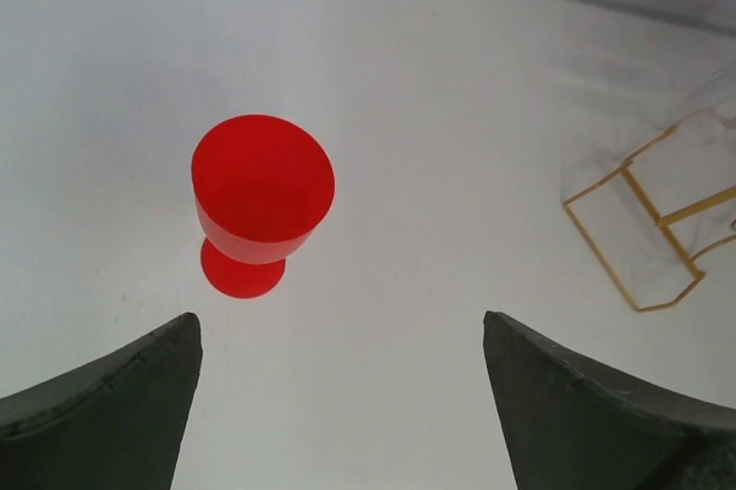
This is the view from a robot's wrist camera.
Work out how far the red plastic goblet is from the camera's viewpoint. I need it in cm. Reply in plain English.
It's 30.8cm away.
How far is the red plastic goblet laterally from where the fingertips are? I need it in cm. Reply in plain English.
For the red plastic goblet: 5.3cm to the left.
